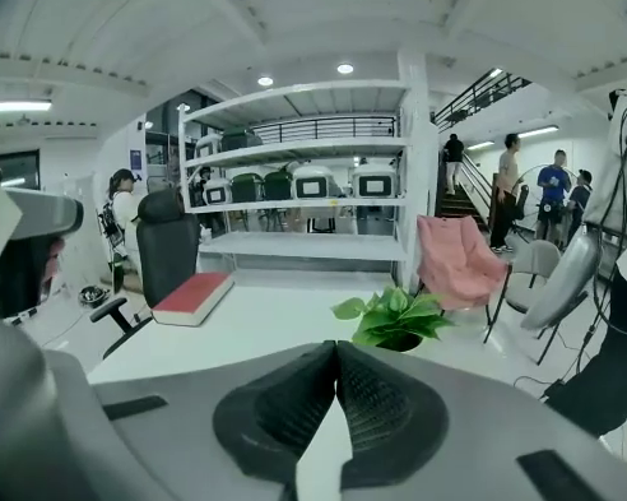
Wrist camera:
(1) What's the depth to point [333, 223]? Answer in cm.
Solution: Roughly 348.8 cm.
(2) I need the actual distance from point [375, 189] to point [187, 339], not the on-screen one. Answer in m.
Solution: Roughly 1.323 m.
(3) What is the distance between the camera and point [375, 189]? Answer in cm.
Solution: Roughly 128.1 cm.
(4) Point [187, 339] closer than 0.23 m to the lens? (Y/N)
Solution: N.
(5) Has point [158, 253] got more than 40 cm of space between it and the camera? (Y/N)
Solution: Y.
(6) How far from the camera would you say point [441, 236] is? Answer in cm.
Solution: Roughly 152.1 cm.
